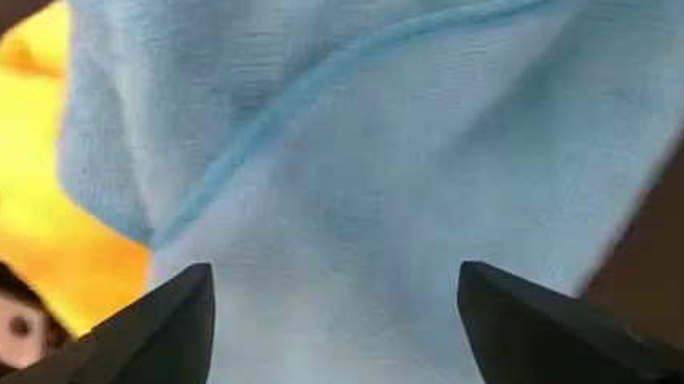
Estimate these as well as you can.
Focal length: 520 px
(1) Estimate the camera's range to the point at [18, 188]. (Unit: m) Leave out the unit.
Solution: 0.145
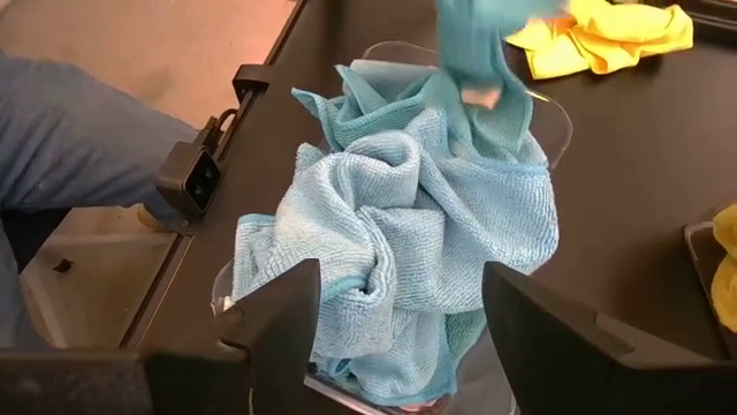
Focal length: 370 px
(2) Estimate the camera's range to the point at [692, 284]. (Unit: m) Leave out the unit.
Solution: 0.345
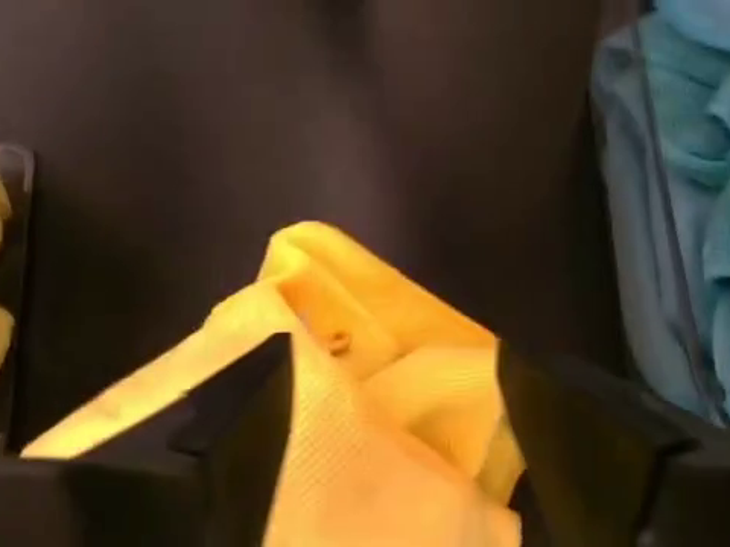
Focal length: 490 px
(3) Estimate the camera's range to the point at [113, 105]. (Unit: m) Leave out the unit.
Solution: 0.313
